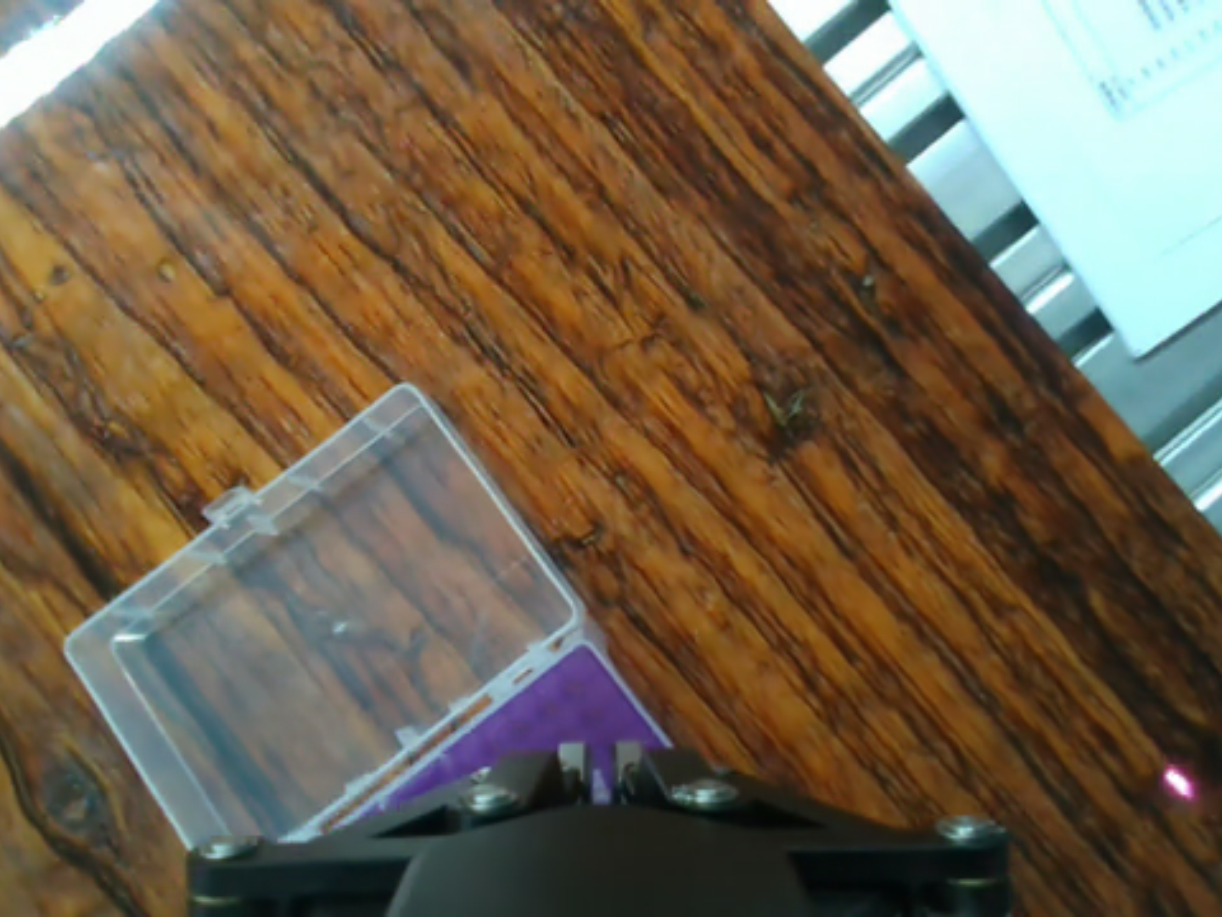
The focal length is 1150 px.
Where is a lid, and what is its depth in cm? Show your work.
Location: (304, 648)
Edges: (133, 761), (498, 497)
Size in the image = √((498 − 133)² + (761 − 497)²) = 450 px
True size ≈ 13.4 cm
Depth = focal length × true size / size in the image = 1150 × 13.4 / 450 = 34.2 cm
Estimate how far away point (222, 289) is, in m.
0.353
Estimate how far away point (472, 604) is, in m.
0.353
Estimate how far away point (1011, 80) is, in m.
0.353
